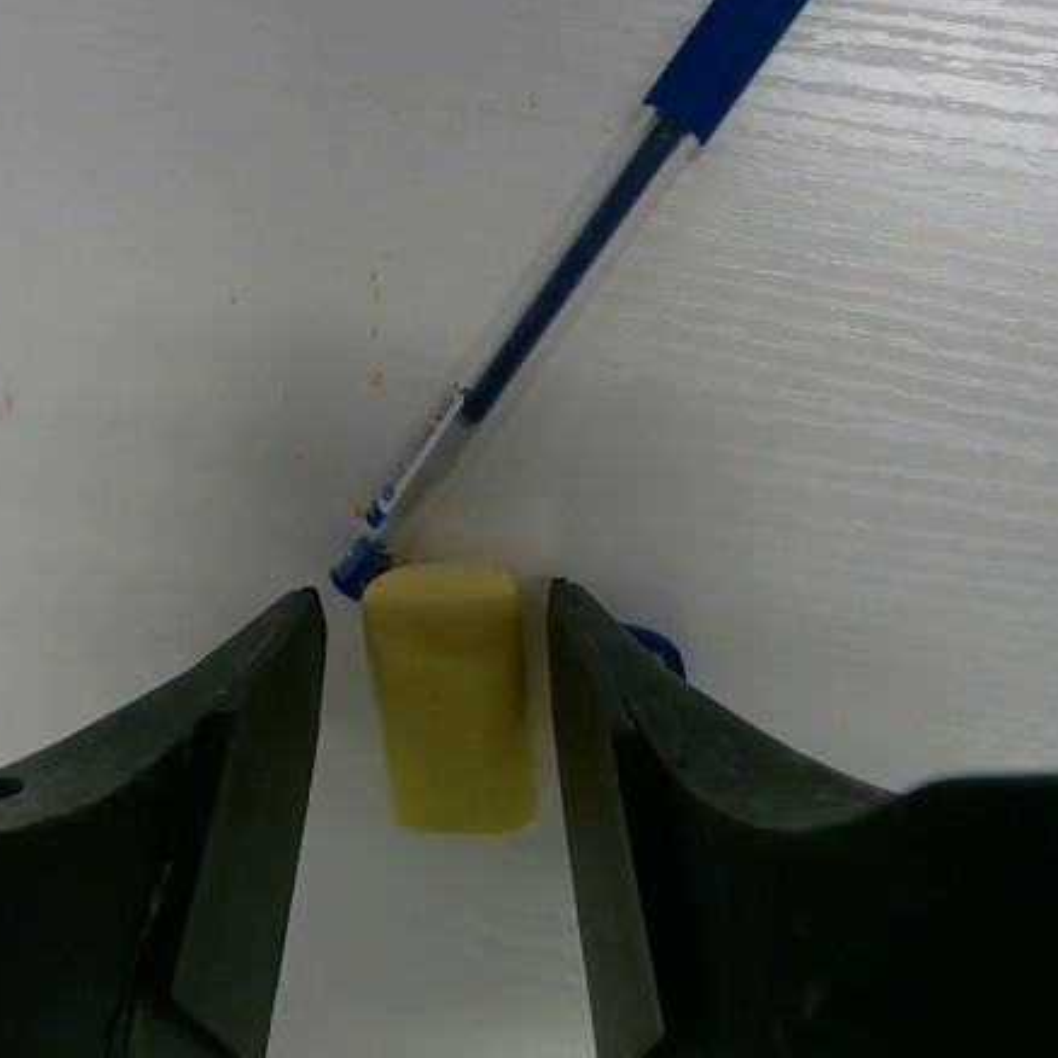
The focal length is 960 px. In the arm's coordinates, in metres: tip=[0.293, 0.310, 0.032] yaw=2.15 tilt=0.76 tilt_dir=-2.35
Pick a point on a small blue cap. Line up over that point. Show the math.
Small blue cap: pixel (363, 561)
Where the gripper would land: (435, 608)
Offset right in the image ~ -0.011 m
Offset up in the image ~ 0.006 m
Image right, in the arm's axes = (cos(yaw), sin(yaw)) = (cos(2.15), sin(2.15)) = (-0.547, 0.837)
Image up, in the arm's axes = (-sin(yaw), cos(yaw)) = (-0.837, -0.547)
Move = offset right * image right + offset up * image up = -0.011 * (-0.547, 0.837) + 0.006 * (-0.837, -0.547) = (0.001, -0.012) m
Target = tip + move = (0.293, 0.310) + (0.001, -0.012) = (0.294, 0.298) m
Length of the move = sqrt(0.001**2 + (-0.012)**2) = 0.012 m
Lined up already (within 0.02 m)? 0.012 < 0.02, so yes
